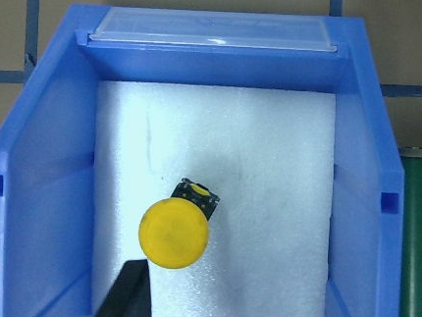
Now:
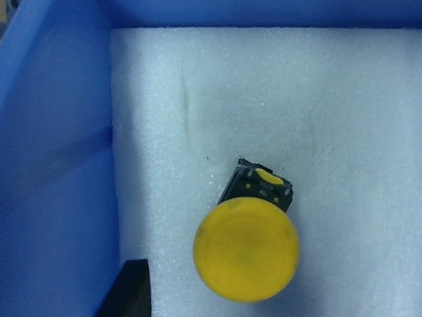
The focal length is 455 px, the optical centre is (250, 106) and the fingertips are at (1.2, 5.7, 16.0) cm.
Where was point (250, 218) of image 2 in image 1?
[176, 211]
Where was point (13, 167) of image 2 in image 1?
[26, 166]
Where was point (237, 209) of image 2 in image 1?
[168, 204]
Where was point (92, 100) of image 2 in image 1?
[82, 131]
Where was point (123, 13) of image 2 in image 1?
[107, 71]
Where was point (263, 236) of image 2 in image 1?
[184, 223]
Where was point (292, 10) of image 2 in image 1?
[226, 74]
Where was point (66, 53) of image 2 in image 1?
[66, 97]
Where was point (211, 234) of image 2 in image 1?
[150, 220]
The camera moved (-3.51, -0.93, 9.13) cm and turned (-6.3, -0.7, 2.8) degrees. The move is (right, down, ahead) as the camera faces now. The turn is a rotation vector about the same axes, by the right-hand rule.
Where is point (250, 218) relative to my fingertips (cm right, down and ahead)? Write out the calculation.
Match in image 1: (176, 211)
Lens distortion: small
Without the rotation = (176, 211) rotated by (6.3, 0.7, -2.8) degrees = (187, 163)
Shift in x = 187 - 250 = -63 px
Pixels from centre = 187 - 250 = -63 px
Depth = (focal length * move right - pixels from centre * move ahead) / shift = (455 * (-3.51) - (-63) * 9.13) / (-63) = (-1597.05 - (-575.19)) / (-63) = -1021.86 / (-63) = 16.2 cm
Right of the camera = (x - centre x) * depth / focal length = (250 - 250) * 16.2 / 455 = 0.0 cm
Down from the camera = (y - centre y) * depth / focal length = (218 - 106) * 16.2 / 455 = 4.0 cm
From the fingertips = (right, down, depth) - fingertips = (0.0, 4.0, 16.2) - (1.2, 5.7, 16.0) = (-1.2, -1.7, 0.2) cm
Would closing now pinch that exact spot? maybe
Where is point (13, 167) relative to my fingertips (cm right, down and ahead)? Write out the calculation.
Match in image 1: (26, 166)
Lens distortion: small
Without the rotation = (26, 166) rotated by (6.3, 0.7, -2.8) degrees = (37, 126)
Shift in y = 126 - 167 = -41 px
Pixels from centre = 126 - 106 = 20 px
Depth = (focal length * move down - pixels from centre * move ahead) / shift = (455 * (-0.93) - 20 * 9.13) / (-41) = (-423.15 - 182.6) / (-41) = -605.75 / (-41) = 14.8 cm
Right of the camera = (x - centre x) * depth / focal length = (13 - 250) * 14.8 / 455 = -7.7 cm
Down from the camera = (y - centre y) * depth / focal length = (167 - 106) * 14.8 / 455 = 2.0 cm
From the fingertips = (right, down, depth) - fingertips = (-7.7, 2.0, 14.8) - (1.2, 5.7, 16.0) = (-8.9, -3.7, -1.2) cm
Would closing now pinch that exact spot? no
